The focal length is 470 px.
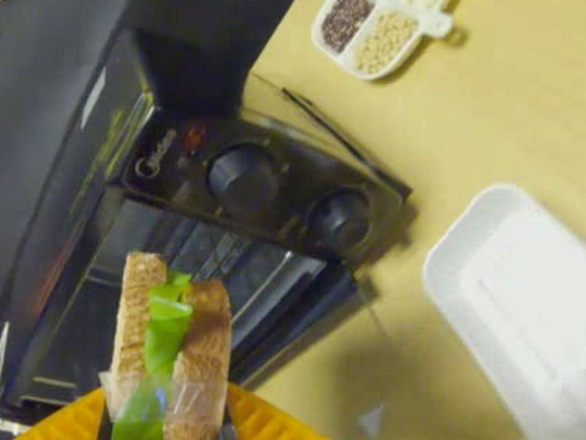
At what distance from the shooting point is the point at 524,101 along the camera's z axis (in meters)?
0.253

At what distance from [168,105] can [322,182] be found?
9.8 cm

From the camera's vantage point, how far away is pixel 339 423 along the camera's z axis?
30.0 centimetres

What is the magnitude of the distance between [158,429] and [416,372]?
0.685ft

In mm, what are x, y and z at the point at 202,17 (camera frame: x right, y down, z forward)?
(-109, -317, 563)

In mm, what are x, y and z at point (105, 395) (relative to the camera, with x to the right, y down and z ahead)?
(-48, 56, 109)

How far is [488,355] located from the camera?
0.231 meters

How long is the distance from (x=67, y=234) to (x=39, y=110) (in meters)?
0.430

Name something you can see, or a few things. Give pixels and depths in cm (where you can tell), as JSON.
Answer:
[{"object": "black electric oven", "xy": [224, 242]}, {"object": "green lettuce leaf", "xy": [168, 369], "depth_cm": 11.5}, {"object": "empty white foam tray", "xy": [558, 327]}]

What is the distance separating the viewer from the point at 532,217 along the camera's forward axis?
0.718ft

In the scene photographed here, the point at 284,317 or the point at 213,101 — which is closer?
the point at 213,101

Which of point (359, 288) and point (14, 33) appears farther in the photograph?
point (14, 33)

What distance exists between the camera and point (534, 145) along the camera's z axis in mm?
243

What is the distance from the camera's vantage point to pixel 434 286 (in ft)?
0.856

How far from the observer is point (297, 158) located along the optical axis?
0.779 feet

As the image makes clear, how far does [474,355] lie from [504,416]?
0.046 m

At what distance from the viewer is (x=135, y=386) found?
0.109 metres

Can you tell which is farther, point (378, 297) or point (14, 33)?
point (14, 33)
